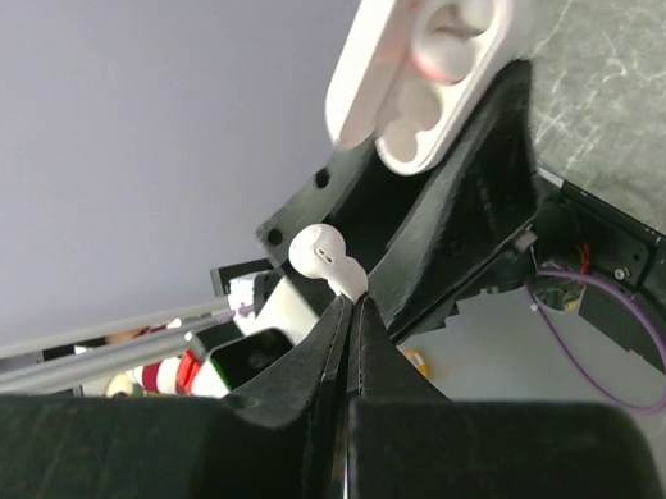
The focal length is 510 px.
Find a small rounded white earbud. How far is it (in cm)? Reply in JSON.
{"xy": [319, 256], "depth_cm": 14.0}
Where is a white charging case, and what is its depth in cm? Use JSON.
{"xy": [382, 99], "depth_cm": 15.5}
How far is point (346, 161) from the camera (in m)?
0.195
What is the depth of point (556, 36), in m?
0.497
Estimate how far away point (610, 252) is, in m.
0.483
